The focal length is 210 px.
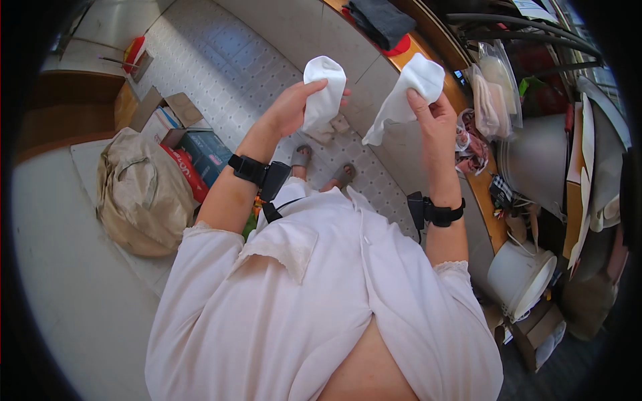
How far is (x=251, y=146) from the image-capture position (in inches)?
12.26

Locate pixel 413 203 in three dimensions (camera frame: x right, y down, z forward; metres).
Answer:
(0.161, 0.005, 0.351)

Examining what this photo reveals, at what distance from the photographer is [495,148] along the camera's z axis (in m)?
0.455

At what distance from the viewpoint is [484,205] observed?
19.46 inches

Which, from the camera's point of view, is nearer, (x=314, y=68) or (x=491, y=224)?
(x=314, y=68)

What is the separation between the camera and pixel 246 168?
0.308 m

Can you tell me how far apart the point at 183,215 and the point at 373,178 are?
1171mm

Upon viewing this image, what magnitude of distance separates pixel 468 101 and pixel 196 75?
1.643 meters

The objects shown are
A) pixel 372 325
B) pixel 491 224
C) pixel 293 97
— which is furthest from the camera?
pixel 491 224

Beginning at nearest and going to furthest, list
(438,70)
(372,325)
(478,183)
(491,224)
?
(372,325) → (438,70) → (478,183) → (491,224)

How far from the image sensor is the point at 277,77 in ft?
3.819

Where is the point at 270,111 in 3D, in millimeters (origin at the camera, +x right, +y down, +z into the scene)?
(-89, -145, 305)

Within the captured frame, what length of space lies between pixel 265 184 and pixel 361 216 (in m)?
0.168

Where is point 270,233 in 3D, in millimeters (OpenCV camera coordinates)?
(-62, 37, 227)

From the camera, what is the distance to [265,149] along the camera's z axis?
329mm

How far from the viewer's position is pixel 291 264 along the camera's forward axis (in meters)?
0.192

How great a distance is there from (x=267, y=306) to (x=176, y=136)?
1.116 metres

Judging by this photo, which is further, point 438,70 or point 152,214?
point 152,214

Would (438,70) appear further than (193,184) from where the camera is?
No

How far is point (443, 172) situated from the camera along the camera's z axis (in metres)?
0.276

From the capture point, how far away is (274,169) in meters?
0.336

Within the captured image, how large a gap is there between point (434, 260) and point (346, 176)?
1038mm

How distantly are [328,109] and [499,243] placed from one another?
2.486 feet
